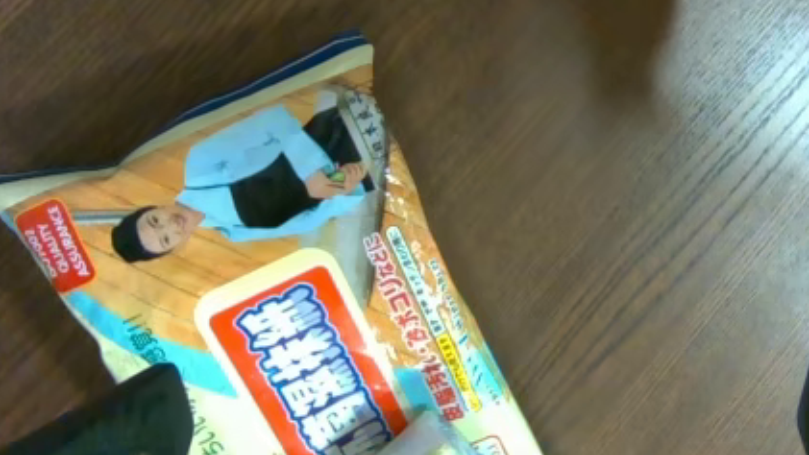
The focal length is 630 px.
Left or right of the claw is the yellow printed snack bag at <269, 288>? left
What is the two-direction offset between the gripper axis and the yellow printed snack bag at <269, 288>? 77 mm left; 55 mm down
